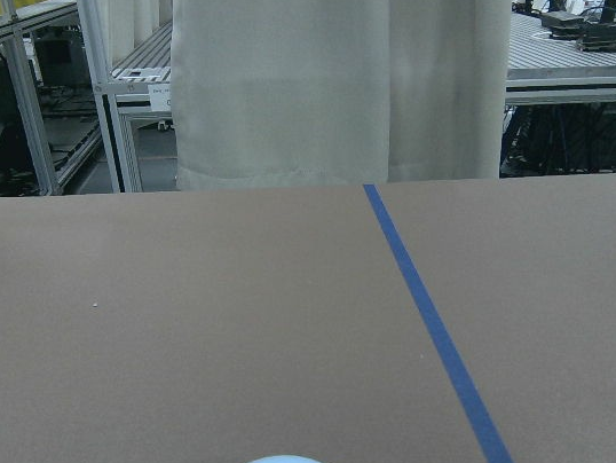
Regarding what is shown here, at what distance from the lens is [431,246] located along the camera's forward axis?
1.255 feet

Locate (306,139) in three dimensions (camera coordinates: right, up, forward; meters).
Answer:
(-0.004, 0.180, 1.041)

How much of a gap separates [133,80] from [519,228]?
81.4 cm

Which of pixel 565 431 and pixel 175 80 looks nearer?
pixel 565 431

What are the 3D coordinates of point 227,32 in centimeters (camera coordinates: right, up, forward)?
(-14.3, 35.3, 94.1)

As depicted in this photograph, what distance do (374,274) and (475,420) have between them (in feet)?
0.415

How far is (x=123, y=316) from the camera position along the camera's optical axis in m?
0.315

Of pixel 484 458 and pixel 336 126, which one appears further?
pixel 336 126

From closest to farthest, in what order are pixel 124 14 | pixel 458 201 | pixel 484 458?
1. pixel 484 458
2. pixel 458 201
3. pixel 124 14

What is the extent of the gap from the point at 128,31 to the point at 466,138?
81.3cm

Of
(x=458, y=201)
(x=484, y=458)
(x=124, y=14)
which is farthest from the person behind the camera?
(x=124, y=14)

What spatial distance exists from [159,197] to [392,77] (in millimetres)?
645

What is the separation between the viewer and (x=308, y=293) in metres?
0.334

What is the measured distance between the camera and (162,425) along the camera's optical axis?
0.241 m

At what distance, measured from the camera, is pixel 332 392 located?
0.259m

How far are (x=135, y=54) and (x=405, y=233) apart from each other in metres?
1.059

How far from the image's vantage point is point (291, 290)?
1.107 feet

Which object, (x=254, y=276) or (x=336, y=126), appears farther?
(x=336, y=126)

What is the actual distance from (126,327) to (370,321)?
142mm

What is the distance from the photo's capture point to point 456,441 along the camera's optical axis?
232 millimetres

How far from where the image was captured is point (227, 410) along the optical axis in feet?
0.818

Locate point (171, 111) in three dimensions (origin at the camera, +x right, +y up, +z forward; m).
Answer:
(-0.263, 0.230, 1.016)

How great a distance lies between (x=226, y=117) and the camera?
100.4 cm
